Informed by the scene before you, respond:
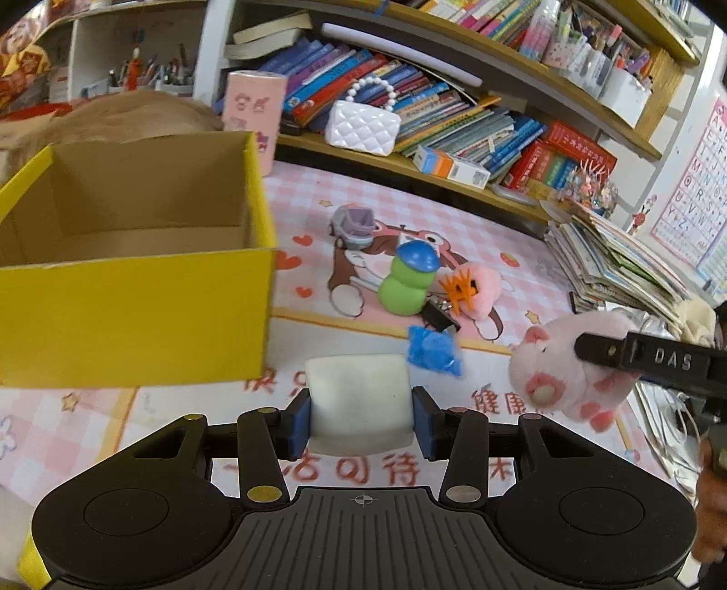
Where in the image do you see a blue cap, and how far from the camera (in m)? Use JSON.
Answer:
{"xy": [419, 256], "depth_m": 0.297}

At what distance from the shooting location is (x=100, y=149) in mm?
231

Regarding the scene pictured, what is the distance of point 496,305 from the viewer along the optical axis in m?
0.41

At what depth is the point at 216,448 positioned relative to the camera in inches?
3.42

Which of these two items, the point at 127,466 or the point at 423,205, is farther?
the point at 423,205

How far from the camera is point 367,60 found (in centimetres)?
49.3

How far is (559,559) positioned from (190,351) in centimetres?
21.1

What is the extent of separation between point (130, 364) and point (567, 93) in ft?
2.48

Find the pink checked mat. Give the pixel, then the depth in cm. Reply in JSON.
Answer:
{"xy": [409, 200], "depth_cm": 56.3}

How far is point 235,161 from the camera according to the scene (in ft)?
1.00

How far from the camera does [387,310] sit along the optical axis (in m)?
0.34

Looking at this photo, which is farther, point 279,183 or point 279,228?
point 279,183

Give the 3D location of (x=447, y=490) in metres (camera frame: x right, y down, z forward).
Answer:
(0.017, 0.037, 0.062)

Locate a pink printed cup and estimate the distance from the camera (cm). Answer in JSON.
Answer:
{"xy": [255, 109], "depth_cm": 38.6}

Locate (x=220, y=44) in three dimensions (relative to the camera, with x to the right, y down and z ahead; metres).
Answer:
(-0.239, -0.441, 0.388)

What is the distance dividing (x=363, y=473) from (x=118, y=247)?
0.32 m

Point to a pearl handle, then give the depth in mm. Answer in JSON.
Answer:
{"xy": [372, 81], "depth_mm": 490}

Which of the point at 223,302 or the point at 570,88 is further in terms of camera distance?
the point at 570,88

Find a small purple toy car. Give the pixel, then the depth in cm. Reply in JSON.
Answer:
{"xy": [354, 223], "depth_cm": 39.2}

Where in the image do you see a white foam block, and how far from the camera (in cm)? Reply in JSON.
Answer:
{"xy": [356, 399], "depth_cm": 12.9}

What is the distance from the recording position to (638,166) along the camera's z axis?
557mm

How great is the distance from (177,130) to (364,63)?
356mm

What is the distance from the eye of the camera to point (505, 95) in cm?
56.9
